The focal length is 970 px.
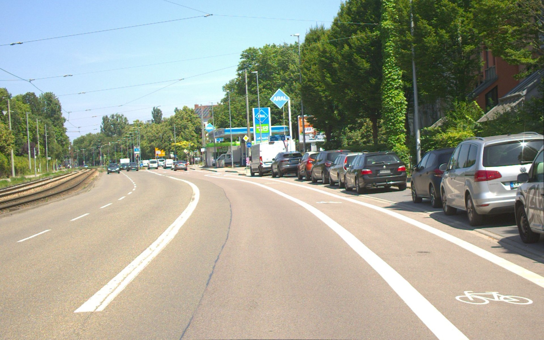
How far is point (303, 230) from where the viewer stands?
18881 millimetres

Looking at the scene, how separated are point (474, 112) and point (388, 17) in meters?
11.9

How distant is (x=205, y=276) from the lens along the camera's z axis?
39.5 ft

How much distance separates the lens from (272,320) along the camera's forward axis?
901cm

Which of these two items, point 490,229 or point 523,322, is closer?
point 523,322

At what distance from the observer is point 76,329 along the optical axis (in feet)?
28.6

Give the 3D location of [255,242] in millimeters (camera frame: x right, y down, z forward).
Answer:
(-254, 1281, 16563)

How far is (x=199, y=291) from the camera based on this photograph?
1086 cm

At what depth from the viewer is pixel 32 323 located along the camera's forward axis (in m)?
9.28

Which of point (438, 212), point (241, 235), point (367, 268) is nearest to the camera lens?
point (367, 268)

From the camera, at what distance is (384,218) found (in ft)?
72.0

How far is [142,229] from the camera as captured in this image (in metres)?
20.5

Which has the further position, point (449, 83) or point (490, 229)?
point (449, 83)

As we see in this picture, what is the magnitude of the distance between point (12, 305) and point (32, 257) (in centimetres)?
566

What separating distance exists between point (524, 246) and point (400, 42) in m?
34.0

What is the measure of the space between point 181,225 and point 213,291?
9972 millimetres

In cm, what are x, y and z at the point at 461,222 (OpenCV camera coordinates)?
(404, 117, 2047)

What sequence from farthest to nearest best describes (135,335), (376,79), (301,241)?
(376,79), (301,241), (135,335)

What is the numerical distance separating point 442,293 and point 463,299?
38 centimetres

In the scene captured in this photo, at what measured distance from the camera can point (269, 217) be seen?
22.7 m

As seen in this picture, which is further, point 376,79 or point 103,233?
point 376,79

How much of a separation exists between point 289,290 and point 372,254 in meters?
3.99

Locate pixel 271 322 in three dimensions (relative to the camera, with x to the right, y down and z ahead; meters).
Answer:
(0.01, 1.42, 8.91)
